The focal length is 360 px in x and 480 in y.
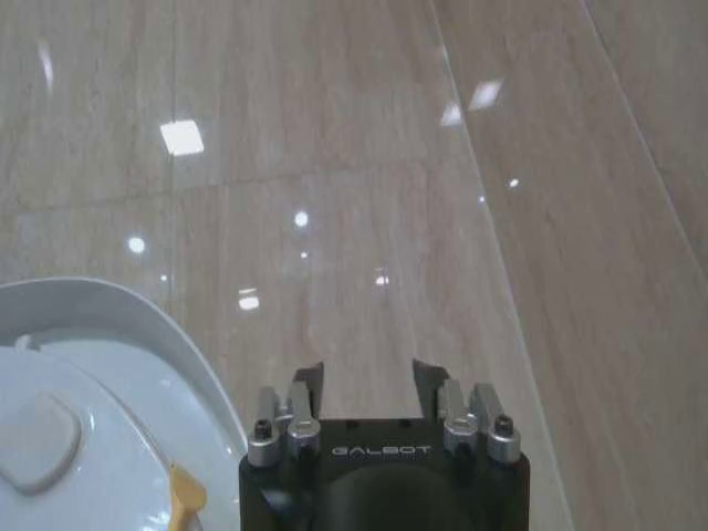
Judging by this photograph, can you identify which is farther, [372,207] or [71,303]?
[372,207]

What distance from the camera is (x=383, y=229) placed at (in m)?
0.68

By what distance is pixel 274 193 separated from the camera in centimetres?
68.6

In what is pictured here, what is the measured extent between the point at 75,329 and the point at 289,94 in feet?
1.96

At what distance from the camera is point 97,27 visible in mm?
786

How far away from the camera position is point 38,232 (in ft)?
2.09

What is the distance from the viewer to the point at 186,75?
760 mm

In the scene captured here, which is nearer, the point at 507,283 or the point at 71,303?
the point at 71,303

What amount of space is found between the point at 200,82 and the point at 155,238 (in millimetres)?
284

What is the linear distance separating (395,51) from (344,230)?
14.55 inches

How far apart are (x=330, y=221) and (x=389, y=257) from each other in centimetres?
12.4

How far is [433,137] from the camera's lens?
748 millimetres

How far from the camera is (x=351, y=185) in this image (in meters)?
0.70

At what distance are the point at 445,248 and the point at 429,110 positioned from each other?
245 mm

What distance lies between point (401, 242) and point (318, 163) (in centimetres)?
20.5

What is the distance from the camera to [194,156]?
2.297 feet

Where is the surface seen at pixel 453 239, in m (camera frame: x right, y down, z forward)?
(0.181, -0.045, 0.687)

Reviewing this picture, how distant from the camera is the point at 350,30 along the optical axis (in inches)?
32.54

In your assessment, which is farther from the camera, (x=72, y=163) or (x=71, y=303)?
(x=72, y=163)

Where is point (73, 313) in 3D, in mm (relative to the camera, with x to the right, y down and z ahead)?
(-201, 23, 247)

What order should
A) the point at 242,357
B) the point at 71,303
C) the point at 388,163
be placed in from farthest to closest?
the point at 388,163 > the point at 242,357 > the point at 71,303

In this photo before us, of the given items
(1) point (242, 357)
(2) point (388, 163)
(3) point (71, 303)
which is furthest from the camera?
(2) point (388, 163)

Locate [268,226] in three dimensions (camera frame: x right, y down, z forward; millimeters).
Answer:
(-170, -63, 665)
